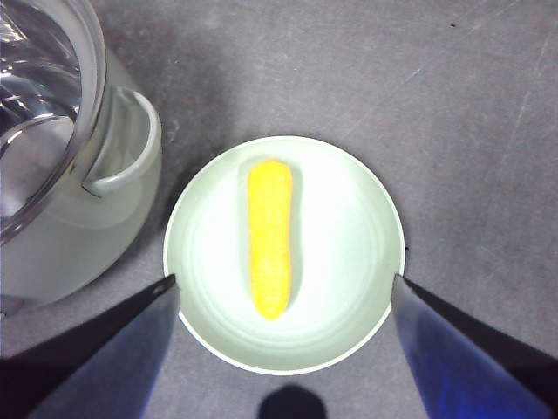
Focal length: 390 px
If a spotlight sweeping sideways lit the corn first and then the lid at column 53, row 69, which way was it moving, left or right?
=> Left.
Tallying items from right to left across the image, does the corn get tallied before the lid?
=> Yes.
